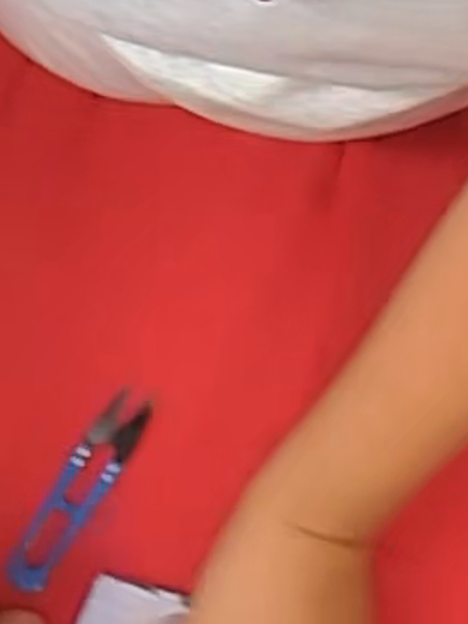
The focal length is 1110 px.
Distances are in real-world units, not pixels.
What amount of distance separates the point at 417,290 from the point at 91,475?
0.659ft

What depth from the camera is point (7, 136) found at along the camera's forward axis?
56.9cm

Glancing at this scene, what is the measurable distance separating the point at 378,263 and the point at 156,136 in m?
0.133

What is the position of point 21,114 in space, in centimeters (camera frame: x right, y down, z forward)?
(-10.9, -10.2, 57.2)

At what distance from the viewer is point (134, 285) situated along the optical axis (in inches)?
22.00

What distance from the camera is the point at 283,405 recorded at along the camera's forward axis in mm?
536

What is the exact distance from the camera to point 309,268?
1.816 feet

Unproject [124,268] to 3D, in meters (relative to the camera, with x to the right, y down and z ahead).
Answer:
(-0.055, -0.022, 0.561)

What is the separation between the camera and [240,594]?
44.5 cm

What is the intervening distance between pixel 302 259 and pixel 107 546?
0.541ft

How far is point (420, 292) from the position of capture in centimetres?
41.1

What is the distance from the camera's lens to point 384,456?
41.8 cm

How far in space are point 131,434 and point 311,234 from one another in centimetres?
13.2

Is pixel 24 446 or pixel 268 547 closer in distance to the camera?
pixel 268 547

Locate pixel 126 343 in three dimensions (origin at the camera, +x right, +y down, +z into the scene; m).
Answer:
(-0.053, 0.015, 0.552)

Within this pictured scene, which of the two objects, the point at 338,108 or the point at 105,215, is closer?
the point at 338,108

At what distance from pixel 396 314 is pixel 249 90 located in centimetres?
10.3

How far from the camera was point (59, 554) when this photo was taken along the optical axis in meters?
0.527

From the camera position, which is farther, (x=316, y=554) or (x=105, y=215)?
(x=105, y=215)

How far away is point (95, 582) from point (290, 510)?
12.3 centimetres

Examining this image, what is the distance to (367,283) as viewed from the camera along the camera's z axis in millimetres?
545
